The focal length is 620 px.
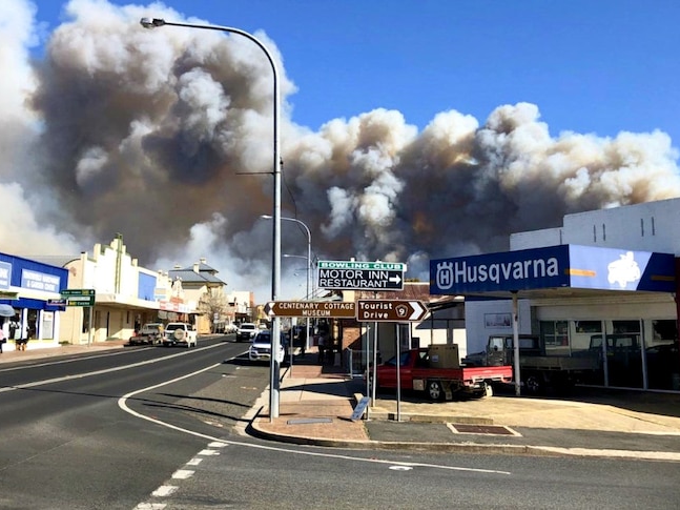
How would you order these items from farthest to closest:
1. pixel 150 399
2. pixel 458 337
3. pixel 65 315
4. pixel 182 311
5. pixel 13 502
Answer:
pixel 182 311 > pixel 65 315 > pixel 458 337 > pixel 150 399 > pixel 13 502

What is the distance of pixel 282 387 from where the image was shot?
18.8 m

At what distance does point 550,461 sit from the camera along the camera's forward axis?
8875 mm

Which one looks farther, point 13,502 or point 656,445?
point 656,445

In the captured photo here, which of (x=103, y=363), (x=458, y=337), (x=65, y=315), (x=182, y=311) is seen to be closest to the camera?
(x=103, y=363)

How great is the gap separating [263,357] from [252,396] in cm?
1312

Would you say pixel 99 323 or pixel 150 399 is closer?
pixel 150 399

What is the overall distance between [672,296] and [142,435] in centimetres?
1375

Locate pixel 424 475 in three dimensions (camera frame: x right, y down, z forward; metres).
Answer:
(1.03, 2.70, 7.53)

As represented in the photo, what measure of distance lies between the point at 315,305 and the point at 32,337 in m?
31.3

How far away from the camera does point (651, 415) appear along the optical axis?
13346mm

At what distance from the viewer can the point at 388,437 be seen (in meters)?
10.2

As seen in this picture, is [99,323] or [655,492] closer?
[655,492]

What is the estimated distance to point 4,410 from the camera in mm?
11730

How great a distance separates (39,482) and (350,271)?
14900mm

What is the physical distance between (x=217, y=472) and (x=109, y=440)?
278 cm

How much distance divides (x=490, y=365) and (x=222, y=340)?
44976 mm

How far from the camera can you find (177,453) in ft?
27.8

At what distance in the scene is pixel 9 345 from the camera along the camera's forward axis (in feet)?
114

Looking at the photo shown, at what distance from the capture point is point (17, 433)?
9.39 meters

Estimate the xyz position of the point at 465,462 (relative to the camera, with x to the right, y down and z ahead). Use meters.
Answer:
(1.75, 2.90, 8.60)

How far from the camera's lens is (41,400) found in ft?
44.3

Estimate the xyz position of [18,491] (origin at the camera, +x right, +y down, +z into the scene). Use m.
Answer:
(-3.20, 2.36, 6.16)
